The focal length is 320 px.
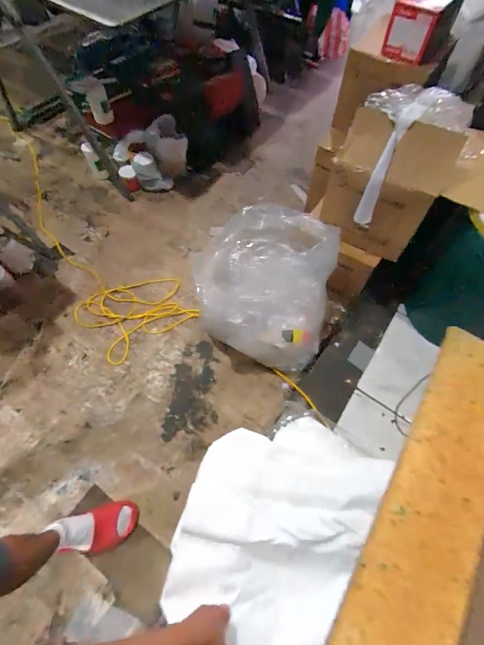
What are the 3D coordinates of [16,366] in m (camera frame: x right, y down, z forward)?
(-0.879, 0.168, 1.322)

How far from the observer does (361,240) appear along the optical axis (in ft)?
3.824

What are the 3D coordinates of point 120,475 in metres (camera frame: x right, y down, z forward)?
(-0.412, 0.520, 1.155)

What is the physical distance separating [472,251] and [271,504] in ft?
3.199

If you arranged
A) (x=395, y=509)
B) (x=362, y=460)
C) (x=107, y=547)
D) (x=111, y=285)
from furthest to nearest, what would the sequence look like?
1. (x=111, y=285)
2. (x=107, y=547)
3. (x=362, y=460)
4. (x=395, y=509)

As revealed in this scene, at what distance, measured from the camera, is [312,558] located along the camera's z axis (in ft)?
1.905

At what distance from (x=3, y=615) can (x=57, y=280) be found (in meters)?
1.172

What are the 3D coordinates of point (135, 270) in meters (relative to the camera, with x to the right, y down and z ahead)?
(-0.505, -0.253, 1.563)

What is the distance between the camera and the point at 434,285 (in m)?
1.156

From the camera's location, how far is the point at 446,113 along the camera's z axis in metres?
0.855

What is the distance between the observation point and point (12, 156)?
1916 mm

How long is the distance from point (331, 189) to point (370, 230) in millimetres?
205

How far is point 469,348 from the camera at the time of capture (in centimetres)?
37.3

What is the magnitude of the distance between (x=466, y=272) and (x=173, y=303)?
45.27 inches

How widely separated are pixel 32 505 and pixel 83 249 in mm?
1081

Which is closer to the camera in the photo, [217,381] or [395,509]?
[395,509]

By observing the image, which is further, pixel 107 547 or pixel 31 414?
pixel 31 414

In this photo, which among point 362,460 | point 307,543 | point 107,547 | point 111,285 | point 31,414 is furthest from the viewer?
point 111,285

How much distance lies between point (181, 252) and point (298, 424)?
3.565ft

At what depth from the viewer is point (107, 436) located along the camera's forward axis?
1.217 meters

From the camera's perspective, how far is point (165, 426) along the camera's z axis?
1.228m

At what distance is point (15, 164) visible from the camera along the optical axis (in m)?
1.899

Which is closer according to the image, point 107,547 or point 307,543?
point 307,543
